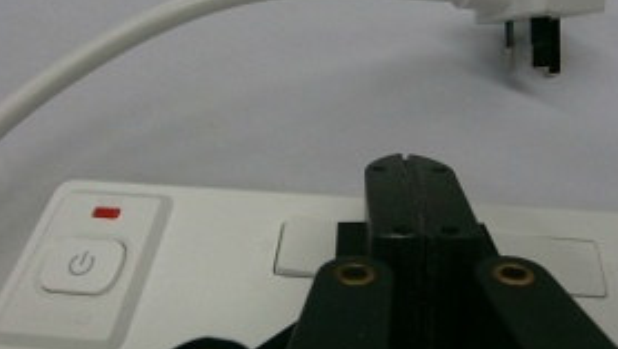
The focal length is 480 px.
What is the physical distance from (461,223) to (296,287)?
4.4cm

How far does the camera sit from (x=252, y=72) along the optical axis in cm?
18.4

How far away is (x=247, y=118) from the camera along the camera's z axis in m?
0.171

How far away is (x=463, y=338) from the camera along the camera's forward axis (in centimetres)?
7.6

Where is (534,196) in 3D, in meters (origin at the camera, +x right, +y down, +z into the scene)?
(0.068, 0.007, 0.140)

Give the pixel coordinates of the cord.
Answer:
(172, 21)

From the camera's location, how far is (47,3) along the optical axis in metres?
0.223

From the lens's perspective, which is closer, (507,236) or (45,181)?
(507,236)

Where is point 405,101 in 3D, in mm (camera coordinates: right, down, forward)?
(34, -26, 168)

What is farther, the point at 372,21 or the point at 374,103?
the point at 372,21

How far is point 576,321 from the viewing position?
57 mm

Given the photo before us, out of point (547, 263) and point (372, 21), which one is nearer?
point (547, 263)

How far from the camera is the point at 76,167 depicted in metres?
0.167

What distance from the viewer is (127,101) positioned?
0.598ft

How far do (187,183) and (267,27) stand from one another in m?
0.078

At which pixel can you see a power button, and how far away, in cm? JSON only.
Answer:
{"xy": [83, 265], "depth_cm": 11.5}

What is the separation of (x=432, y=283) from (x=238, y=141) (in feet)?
0.339

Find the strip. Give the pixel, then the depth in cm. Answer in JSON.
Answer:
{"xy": [225, 303], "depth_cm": 10.7}

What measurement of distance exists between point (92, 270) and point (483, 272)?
8.6 centimetres

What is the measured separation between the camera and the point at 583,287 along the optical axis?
9.9 centimetres
